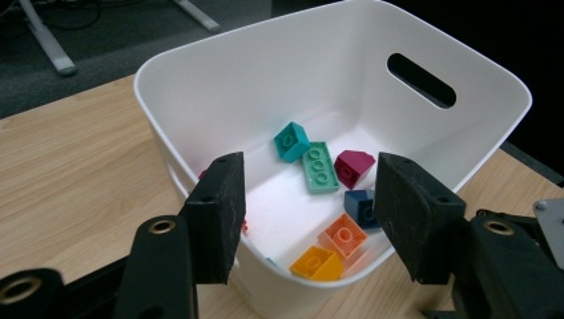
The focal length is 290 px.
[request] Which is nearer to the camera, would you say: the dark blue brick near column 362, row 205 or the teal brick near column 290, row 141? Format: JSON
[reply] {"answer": "dark blue brick"}
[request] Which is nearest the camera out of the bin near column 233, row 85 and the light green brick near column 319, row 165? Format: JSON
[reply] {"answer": "bin"}
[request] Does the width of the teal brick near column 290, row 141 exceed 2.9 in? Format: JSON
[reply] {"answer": false}
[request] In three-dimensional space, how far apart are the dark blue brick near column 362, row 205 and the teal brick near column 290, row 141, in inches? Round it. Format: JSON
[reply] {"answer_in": 4}
